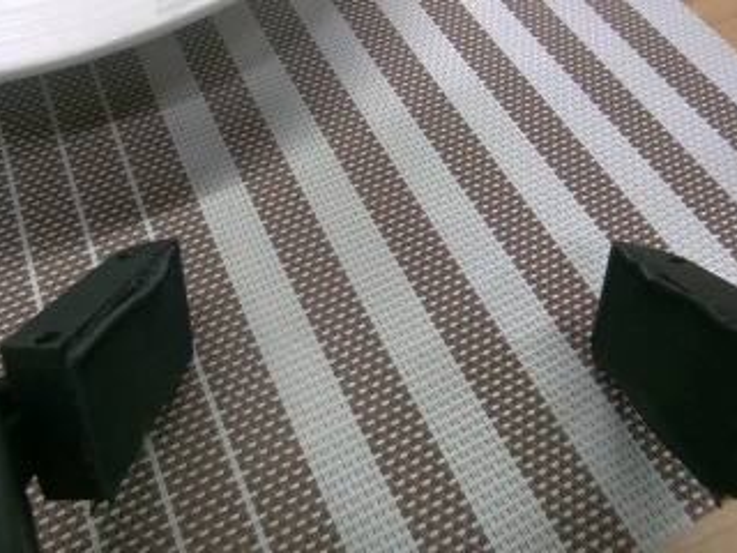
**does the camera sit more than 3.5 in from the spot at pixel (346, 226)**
yes

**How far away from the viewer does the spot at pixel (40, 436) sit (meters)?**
I'd estimate 0.062 m.

